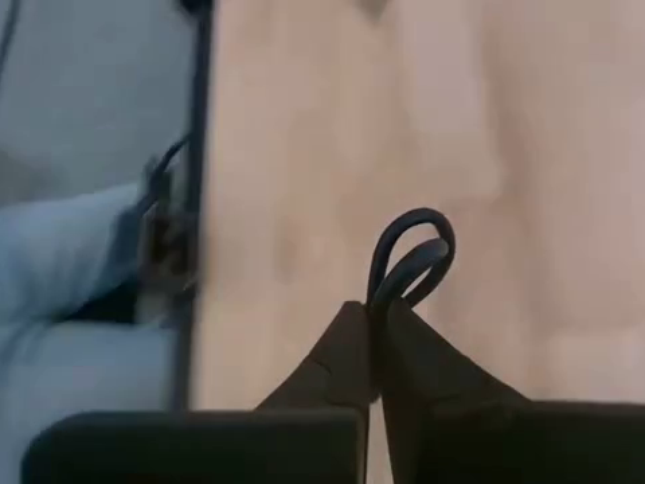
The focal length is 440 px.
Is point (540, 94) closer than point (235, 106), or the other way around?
point (540, 94)

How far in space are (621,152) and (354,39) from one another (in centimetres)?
18.1

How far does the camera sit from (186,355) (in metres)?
0.274

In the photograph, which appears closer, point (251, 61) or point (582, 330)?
point (582, 330)

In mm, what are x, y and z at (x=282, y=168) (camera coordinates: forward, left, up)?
(290, 26, 49)

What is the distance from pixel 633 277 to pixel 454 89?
14.1cm

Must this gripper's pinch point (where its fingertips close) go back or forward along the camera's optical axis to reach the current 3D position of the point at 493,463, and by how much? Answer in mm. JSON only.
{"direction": "back", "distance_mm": 64}

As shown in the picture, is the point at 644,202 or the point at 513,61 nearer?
the point at 644,202

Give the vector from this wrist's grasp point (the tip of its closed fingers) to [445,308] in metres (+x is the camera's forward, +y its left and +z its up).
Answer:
(0.116, -0.052, -0.015)

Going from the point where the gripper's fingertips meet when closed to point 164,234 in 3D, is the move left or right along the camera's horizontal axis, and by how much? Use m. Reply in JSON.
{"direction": "left", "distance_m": 0.103}

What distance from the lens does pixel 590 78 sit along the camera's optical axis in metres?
0.234

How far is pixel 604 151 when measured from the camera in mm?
220

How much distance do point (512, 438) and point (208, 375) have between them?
24.8 cm

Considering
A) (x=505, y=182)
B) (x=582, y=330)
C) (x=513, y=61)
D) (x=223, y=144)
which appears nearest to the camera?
(x=582, y=330)

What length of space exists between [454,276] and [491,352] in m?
0.042

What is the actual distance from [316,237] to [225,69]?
16.8 cm

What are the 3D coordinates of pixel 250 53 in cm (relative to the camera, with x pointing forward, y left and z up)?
(33.5, 5.5, 14.5)

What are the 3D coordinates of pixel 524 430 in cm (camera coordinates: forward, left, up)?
(3.9, -1.8, -1.7)

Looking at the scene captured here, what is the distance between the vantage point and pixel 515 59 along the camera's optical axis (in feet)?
0.831

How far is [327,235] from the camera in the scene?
26.3 centimetres

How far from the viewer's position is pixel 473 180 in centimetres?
24.0

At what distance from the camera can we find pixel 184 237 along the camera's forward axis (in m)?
0.268

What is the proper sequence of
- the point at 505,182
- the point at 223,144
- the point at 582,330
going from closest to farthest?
the point at 582,330 → the point at 505,182 → the point at 223,144

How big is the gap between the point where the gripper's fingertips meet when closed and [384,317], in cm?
1.6

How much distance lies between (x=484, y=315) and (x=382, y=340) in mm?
150

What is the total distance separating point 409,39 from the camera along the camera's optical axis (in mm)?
285

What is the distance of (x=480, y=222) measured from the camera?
232mm
